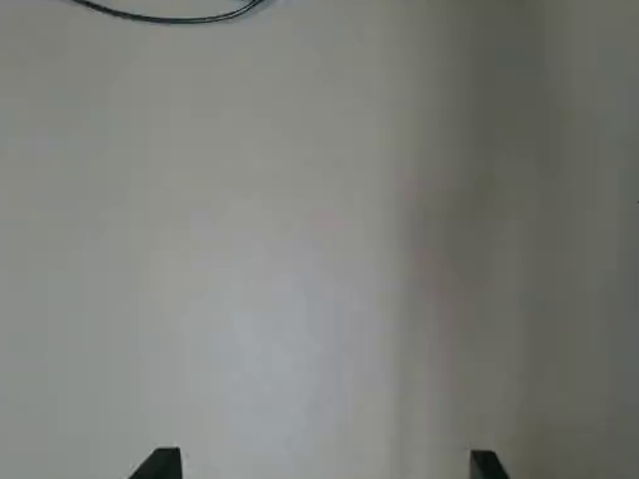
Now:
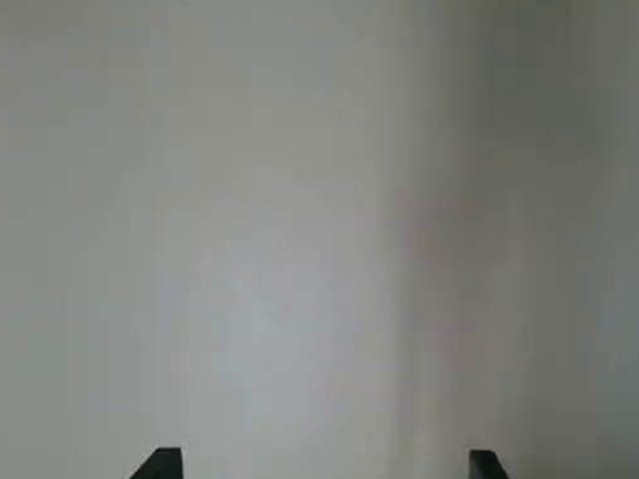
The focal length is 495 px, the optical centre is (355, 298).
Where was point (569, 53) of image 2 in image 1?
[535, 73]
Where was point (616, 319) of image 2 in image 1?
[596, 327]
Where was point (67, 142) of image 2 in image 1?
[57, 176]
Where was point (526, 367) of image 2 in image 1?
[510, 377]
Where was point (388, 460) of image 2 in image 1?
[378, 474]
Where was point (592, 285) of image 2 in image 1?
[570, 294]
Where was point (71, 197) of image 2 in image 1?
[62, 228]
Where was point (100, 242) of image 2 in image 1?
[91, 270]
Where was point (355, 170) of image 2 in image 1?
[334, 192]
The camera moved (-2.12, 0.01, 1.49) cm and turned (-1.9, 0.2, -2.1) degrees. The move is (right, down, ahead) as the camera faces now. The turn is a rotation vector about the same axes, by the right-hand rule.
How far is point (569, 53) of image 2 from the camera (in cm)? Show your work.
Match in image 1: (535, 73)
Lens distortion: small
With the camera's turn undone = (535, 73) rotated by (1.9, -0.2, 2.1) degrees = (544, 60)
Shift in x = 544 - 569 = -25 px
Pixels from centre = 544 - 355 = 189 px
Depth = (focal length * move right - pixels from centre * move ahead) / shift = (495 * (-2.12) - 189 * 1.49) / (-25) = (-1049.4 - 281.61) / (-25) = -1331.01 / (-25) = 53.2 cm
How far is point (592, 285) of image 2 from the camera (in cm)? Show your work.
Match in image 1: (570, 294)
Lens distortion: small
With the camera's turn undone = (570, 294) rotated by (1.9, -0.2, 2.1) degrees = (568, 285)
Shift in x = 568 - 592 = -24 px
Pixels from centre = 568 - 355 = 213 px
Depth = (focal length * move right - pixels from centre * move ahead) / shift = (495 * (-2.12) - 213 * 1.49) / (-24) = (-1049.4 - 317.37) / (-24) = -1366.77 / (-24) = 56.9 cm
